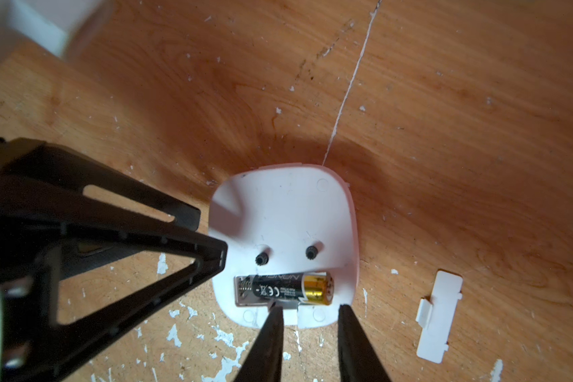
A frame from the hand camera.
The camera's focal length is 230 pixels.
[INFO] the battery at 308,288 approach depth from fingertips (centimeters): 2.4
